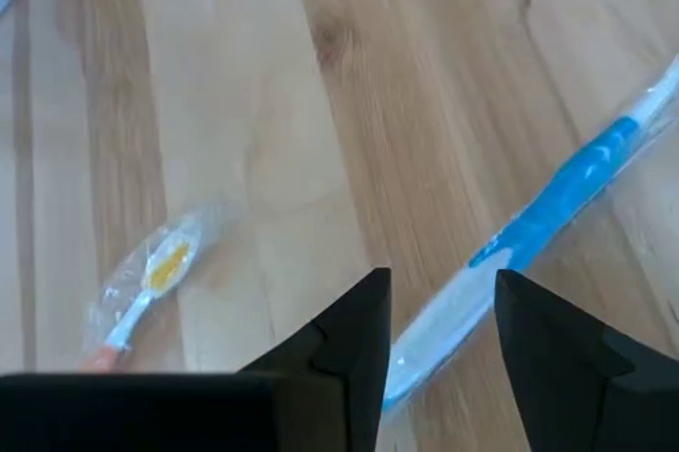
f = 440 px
Operator: What distance is the blue brush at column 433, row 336 from the camera at? Round it.
Robot: The camera is 5 inches from the blue brush.
Operator: Relative to the gripper's current aim, how far over and up or down is the blue brush? Round it.
Robot: Jog 0 inches to the left and 1 inch down.
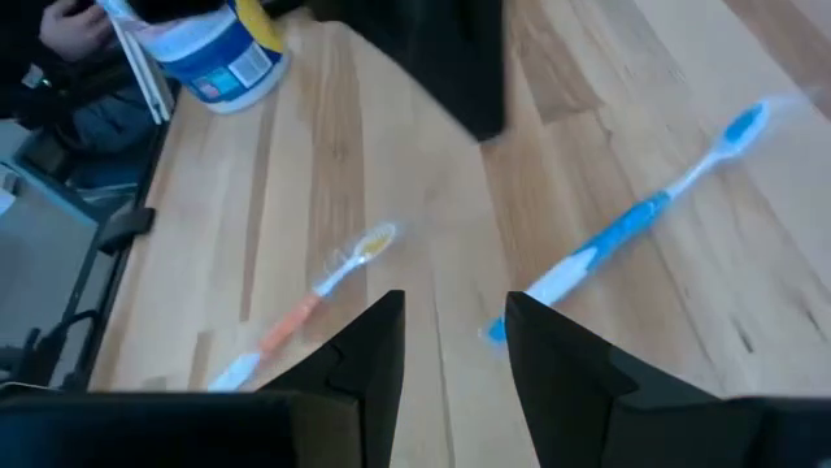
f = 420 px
Operator: What distance is the blue toothbrush from the camera at? Round it.
Robot: The camera is 9 inches from the blue toothbrush.
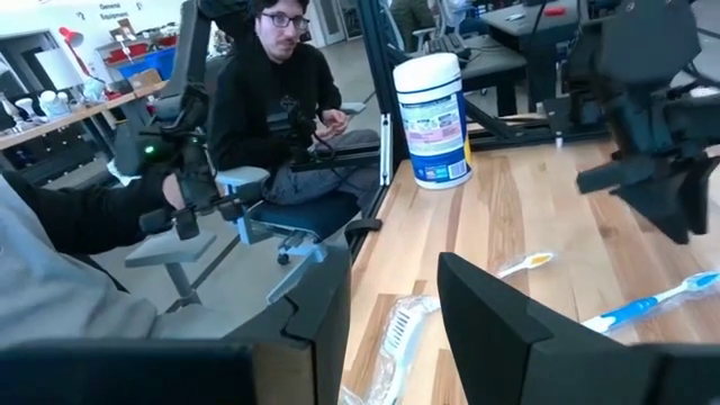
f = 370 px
Operator: What distance is the blue toothbrush from the camera at? Round it.
Robot: The camera is 14 inches from the blue toothbrush.
